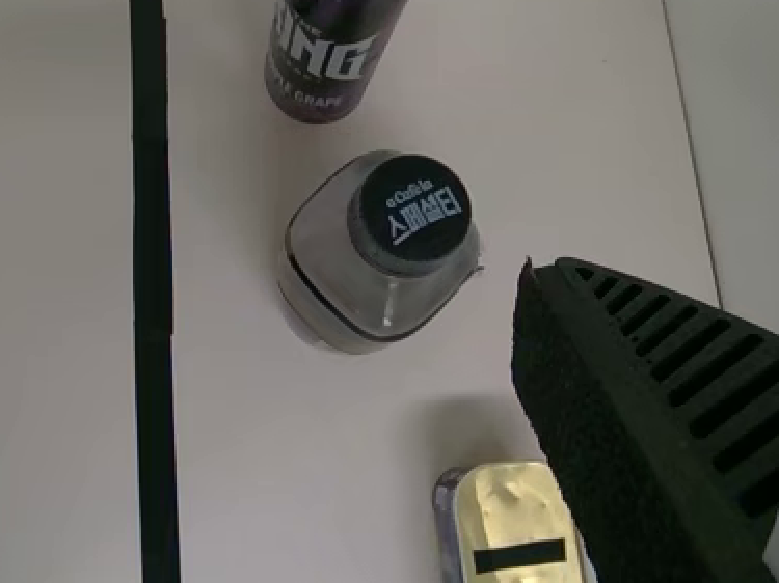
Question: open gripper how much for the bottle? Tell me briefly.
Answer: The bottle is roughly 0.064 m across.

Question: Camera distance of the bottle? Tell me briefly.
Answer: The distance from the camera to the bottle is 0.268 m.

